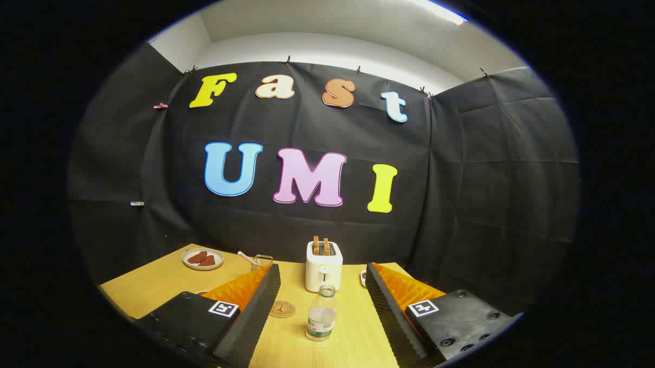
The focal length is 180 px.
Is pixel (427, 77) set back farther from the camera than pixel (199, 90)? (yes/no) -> yes
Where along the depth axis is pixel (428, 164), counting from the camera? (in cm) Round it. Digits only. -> 96
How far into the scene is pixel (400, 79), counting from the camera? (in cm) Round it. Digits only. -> 97
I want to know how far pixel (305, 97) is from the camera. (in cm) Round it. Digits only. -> 86
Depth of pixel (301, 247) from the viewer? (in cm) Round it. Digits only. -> 82
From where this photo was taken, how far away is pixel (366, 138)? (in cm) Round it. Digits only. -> 91
